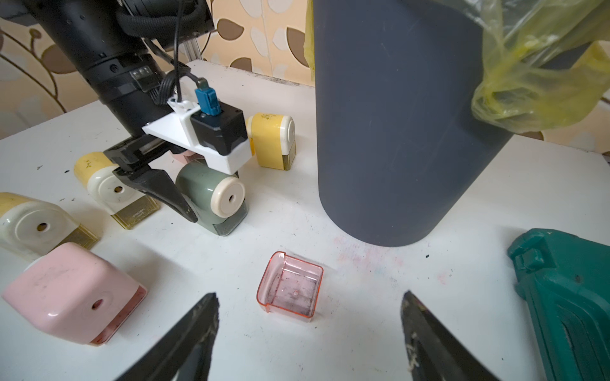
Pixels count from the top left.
Give me the side offset to the green pencil sharpener located at x=211, y=194, measured from the fingertips.
For the green pencil sharpener located at x=211, y=194: 0.113 m to the left.
Forward gap along the approach axis between gripper tips and the green pencil sharpener located at x=211, y=194?
Close to 0.148 m.
